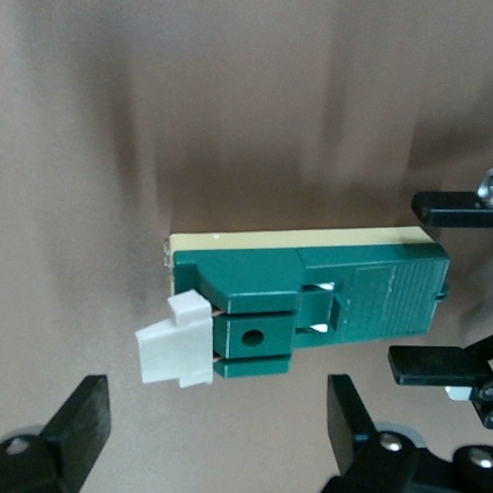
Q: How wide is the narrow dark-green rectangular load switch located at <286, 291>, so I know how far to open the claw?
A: 50 millimetres
